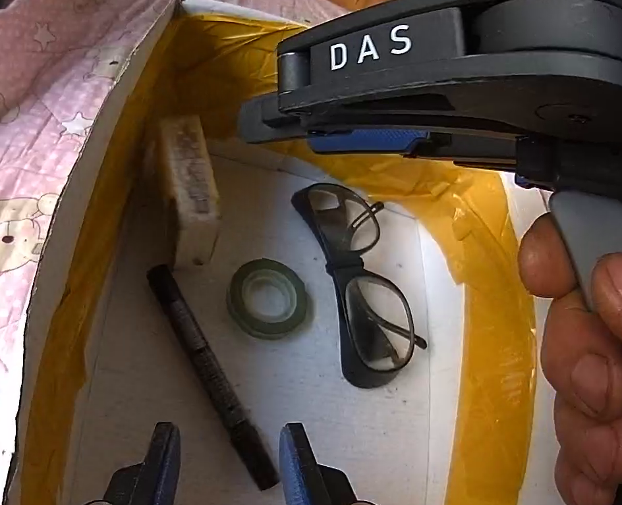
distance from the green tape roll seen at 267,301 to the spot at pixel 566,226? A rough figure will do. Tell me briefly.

Around 18 centimetres, point to point.

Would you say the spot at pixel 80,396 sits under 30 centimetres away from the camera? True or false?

True

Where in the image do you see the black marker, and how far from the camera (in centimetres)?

208,378, 20 centimetres

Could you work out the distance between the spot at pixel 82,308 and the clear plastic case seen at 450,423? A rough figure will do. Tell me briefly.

There isn't a clear plastic case in this view.

